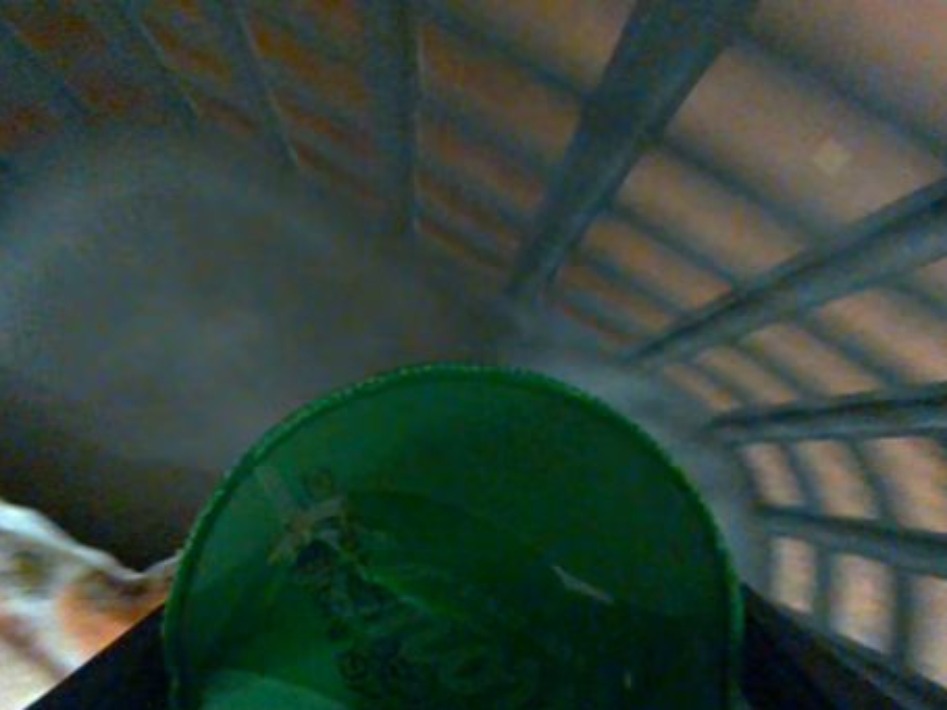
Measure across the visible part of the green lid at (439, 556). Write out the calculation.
True span ≈ 6.0 cm
Endpoints: (183, 557), (724, 555)
Span in the image = √((724 - 183)² + (557 - 555)²) = 541 px
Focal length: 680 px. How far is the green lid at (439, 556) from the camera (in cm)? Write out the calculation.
Distance from the camera = focal length × true span / span in the image = 680 × 6.0 / 541 = 7.5 cm
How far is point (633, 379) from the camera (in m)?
0.18
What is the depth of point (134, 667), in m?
0.08
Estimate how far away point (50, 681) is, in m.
0.07
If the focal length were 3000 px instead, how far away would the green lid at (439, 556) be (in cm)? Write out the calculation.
Distance from the camera = focal length × true span / span in the image = 3000 × 6.0 / 541 = 33.3 cm
